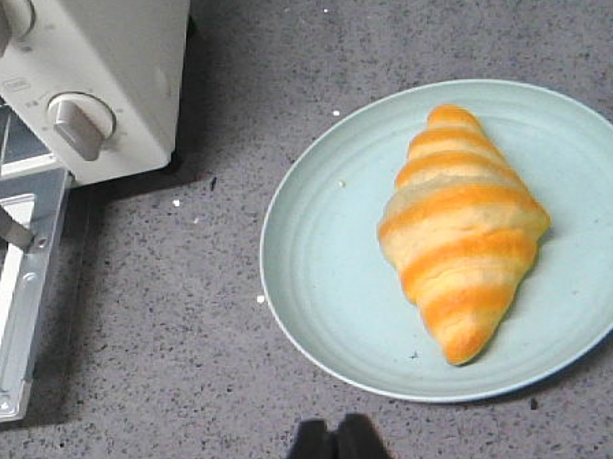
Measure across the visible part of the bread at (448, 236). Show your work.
Actual size ≈ 7.5 cm
Opposite edges: (399, 273), (522, 182)
Size in pixels = √((522 - 399)² + (273 - 182)²) = 153 px
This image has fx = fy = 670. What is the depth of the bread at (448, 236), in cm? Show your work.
Depth = focal length · actual size / size in pixels = 670 · 7.5 / 153 = 32.8 cm
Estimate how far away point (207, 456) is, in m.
0.342
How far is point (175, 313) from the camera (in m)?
0.398
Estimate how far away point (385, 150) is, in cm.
41.4
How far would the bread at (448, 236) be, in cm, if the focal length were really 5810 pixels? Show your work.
Depth = focal length · actual size / size in pixels = 5810 · 7.5 / 153 = 284.8 cm
